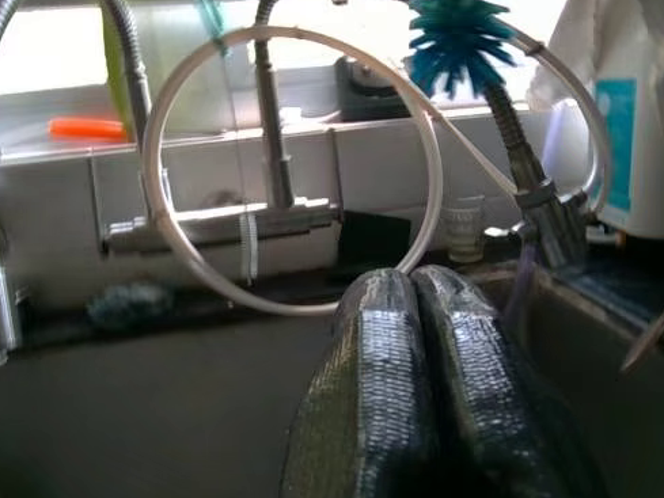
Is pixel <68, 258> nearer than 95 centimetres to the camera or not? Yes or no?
yes
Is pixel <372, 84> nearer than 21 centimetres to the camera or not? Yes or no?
no
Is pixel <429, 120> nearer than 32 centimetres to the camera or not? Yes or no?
no
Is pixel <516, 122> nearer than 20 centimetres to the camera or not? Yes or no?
no
